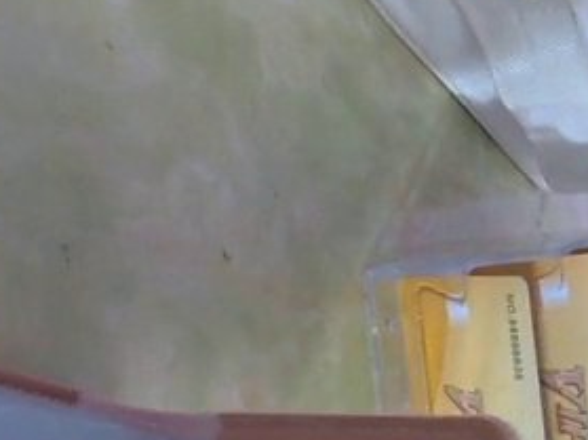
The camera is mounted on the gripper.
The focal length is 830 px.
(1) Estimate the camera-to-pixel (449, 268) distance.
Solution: roughly 27.0 centimeters
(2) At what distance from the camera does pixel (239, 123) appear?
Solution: roughly 21.9 centimeters
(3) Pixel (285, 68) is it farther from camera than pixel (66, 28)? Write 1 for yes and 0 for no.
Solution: 1
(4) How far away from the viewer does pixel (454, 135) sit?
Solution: roughly 34.9 centimeters
